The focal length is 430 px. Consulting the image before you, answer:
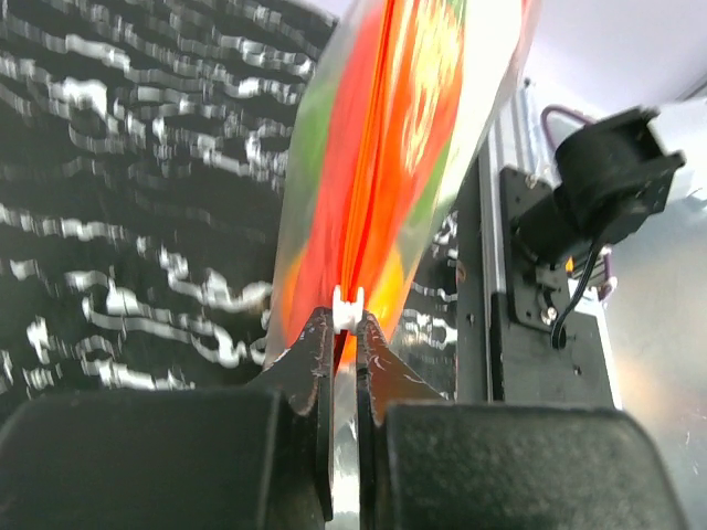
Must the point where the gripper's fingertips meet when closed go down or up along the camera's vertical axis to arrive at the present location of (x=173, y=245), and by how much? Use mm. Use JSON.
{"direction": "up", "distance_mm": 36}

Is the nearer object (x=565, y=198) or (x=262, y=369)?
(x=262, y=369)

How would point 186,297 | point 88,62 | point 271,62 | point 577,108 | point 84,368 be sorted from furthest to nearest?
1. point 577,108
2. point 271,62
3. point 88,62
4. point 186,297
5. point 84,368

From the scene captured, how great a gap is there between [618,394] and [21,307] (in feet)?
1.553

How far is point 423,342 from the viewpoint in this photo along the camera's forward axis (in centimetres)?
35.1

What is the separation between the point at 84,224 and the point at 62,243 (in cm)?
1.9

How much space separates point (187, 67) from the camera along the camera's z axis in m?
0.400

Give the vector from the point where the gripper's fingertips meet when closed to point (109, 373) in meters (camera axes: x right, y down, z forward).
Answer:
(-0.147, 0.044, 0.110)

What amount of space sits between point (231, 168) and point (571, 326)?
34.6 cm

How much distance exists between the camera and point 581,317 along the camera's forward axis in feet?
1.386

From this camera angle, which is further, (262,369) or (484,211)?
(484,211)

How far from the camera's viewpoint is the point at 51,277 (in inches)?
10.75

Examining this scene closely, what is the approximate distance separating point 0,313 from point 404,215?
0.836 feet

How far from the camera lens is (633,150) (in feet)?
1.078

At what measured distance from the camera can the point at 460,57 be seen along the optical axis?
0.472 feet

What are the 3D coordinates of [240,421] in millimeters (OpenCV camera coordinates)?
(-11, 14, 40)

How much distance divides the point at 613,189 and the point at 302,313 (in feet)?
0.899

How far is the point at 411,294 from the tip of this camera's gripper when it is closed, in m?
0.225

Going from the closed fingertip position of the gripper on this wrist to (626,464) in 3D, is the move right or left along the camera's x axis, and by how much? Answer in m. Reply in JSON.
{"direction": "right", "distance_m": 0.022}

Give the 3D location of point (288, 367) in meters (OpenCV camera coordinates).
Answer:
(-0.015, 0.022, 0.095)

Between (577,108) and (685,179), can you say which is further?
(577,108)

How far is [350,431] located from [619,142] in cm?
29.9

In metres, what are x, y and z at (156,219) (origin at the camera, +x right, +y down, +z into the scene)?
(-0.148, -0.037, 0.318)

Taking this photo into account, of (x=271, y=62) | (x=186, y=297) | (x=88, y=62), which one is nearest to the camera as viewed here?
(x=186, y=297)

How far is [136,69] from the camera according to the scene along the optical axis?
0.378 metres

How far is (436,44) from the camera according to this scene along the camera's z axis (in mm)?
138

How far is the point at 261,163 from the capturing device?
0.378 m
